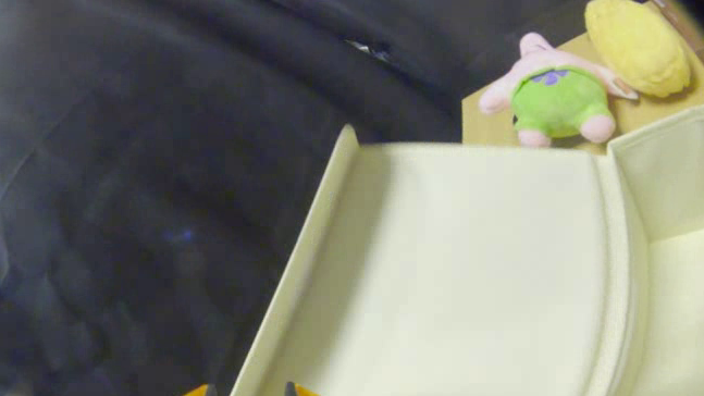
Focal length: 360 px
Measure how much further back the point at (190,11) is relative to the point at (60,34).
6.6 inches
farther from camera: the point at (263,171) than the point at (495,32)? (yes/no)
no
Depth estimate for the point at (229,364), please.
15.8 inches
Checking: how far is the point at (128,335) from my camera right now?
13.7 inches
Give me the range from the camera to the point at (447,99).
34.4 inches
